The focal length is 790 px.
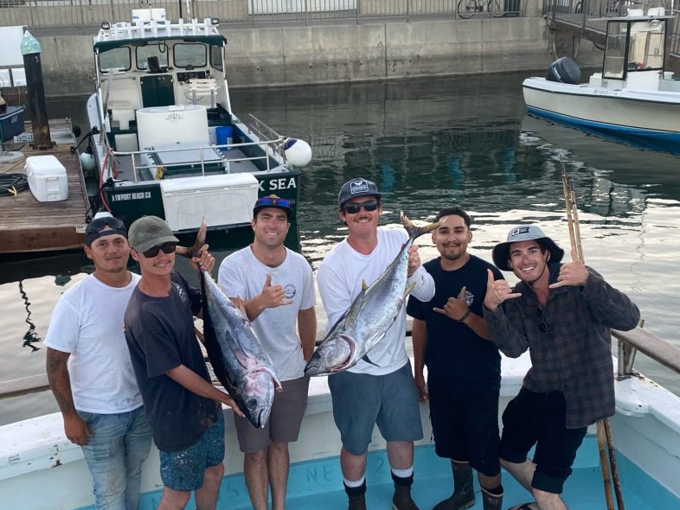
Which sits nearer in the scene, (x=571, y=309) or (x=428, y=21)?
(x=571, y=309)

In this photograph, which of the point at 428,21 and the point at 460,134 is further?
the point at 428,21

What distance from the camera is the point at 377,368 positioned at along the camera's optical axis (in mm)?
3766

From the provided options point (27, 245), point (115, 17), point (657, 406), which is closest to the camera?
point (657, 406)

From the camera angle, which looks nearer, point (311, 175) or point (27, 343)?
point (27, 343)

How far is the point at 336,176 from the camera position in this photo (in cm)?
1625

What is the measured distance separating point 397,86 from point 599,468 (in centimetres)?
2195

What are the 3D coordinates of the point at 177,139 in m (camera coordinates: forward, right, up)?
(13.03, -2.66, 1.87)

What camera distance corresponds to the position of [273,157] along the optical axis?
1211cm

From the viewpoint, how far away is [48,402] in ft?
26.9

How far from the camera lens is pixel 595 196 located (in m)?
14.8

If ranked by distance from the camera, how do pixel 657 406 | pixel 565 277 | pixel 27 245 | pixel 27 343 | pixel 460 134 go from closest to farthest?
pixel 565 277
pixel 657 406
pixel 27 343
pixel 27 245
pixel 460 134

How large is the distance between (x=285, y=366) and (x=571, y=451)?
4.49 feet

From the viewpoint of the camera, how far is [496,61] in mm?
27015

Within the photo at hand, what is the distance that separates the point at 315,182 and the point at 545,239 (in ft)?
41.4

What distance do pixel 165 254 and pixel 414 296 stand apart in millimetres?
1254

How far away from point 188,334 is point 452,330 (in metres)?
1.28

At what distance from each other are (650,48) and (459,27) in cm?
861

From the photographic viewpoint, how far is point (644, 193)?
1501 centimetres

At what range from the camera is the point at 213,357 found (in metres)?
3.38

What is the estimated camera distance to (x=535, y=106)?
67.9 feet

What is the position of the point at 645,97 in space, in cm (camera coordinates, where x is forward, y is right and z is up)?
(1740, 650, 333)

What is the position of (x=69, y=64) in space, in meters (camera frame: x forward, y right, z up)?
(23.76, -8.05, 5.64)
